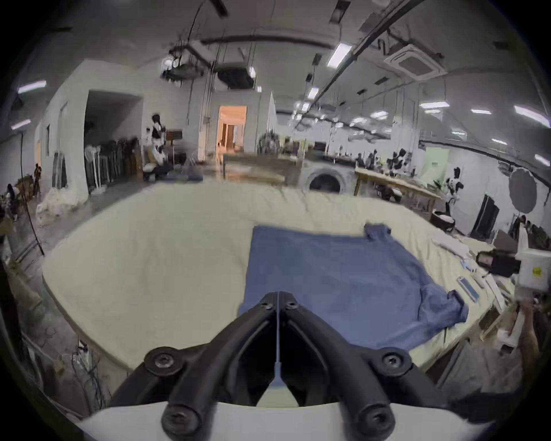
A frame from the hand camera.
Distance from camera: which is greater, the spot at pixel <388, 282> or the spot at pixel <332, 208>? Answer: The spot at pixel <332, 208>
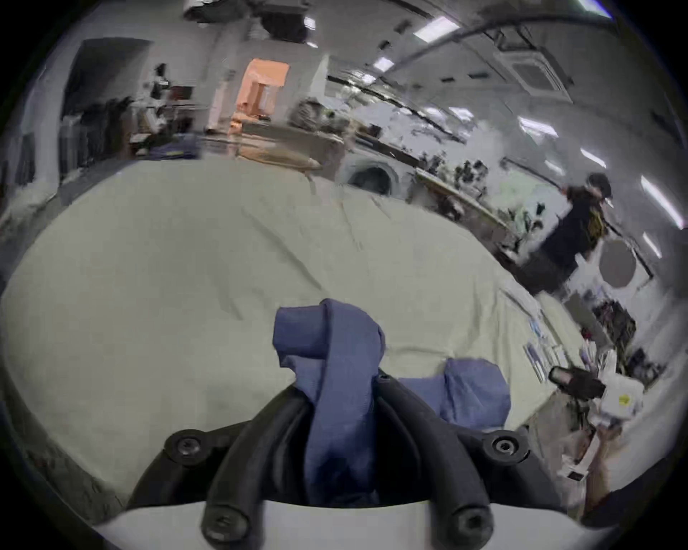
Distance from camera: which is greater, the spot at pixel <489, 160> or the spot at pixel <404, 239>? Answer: The spot at pixel <489, 160>
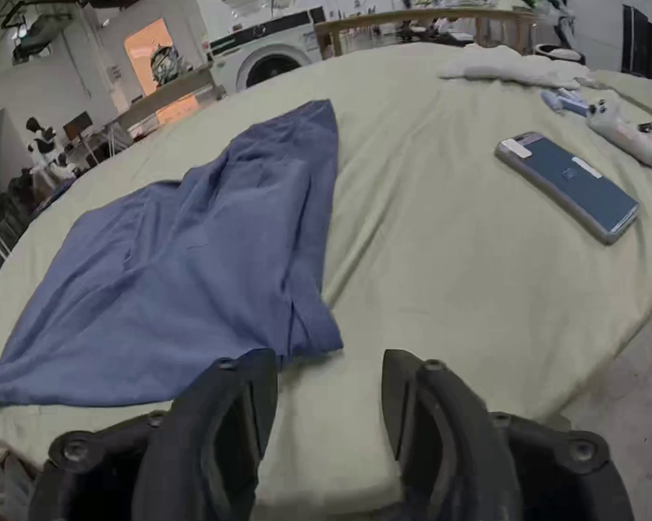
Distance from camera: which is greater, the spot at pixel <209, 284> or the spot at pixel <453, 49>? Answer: The spot at pixel <453, 49>
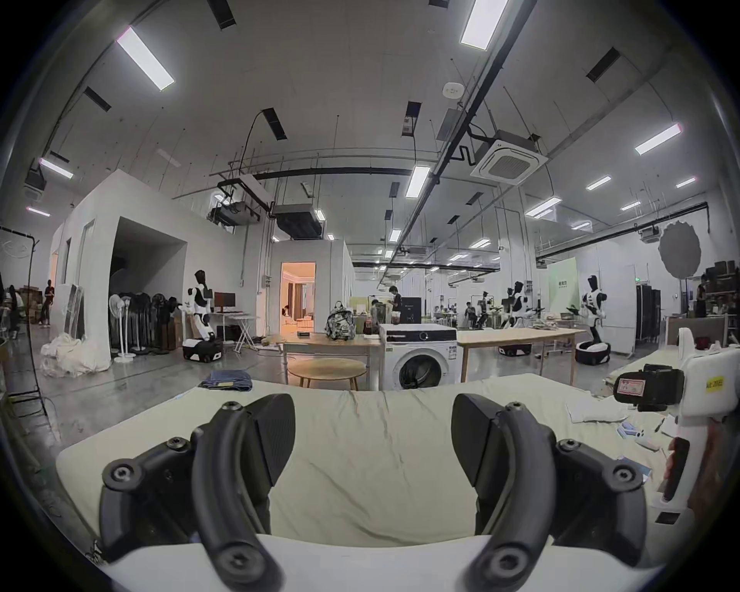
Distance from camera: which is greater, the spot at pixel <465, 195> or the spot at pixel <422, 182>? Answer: The spot at pixel <465, 195>
